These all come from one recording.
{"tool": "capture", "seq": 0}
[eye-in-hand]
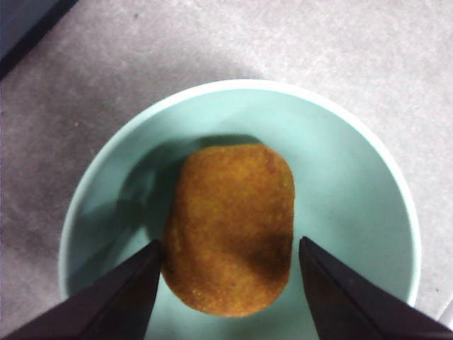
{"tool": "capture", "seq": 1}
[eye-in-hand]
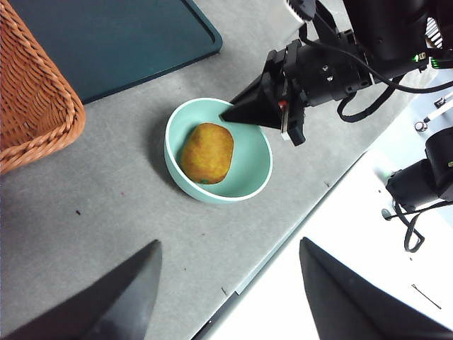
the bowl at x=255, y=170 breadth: 120 mm
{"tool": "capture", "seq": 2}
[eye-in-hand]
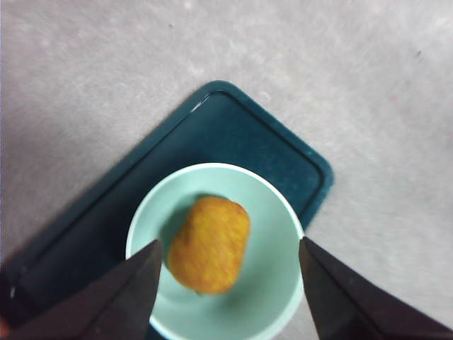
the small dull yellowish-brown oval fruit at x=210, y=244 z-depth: 224 mm
